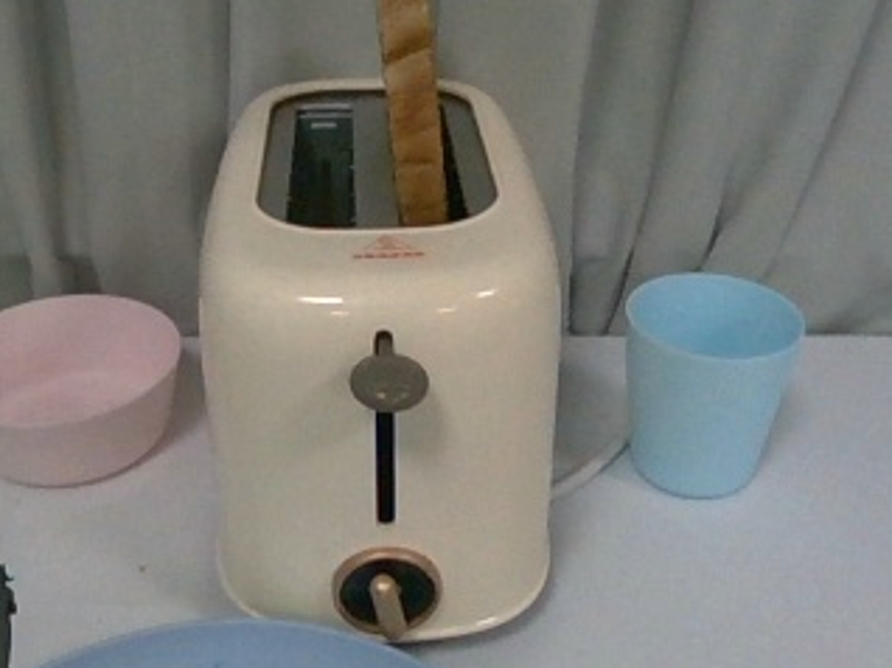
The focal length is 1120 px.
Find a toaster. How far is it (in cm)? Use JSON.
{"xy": [377, 352], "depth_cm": 35.4}
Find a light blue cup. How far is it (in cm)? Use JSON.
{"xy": [708, 363], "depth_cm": 46.0}
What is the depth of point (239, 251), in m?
0.374
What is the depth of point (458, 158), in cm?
43.6
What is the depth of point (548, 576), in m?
0.466
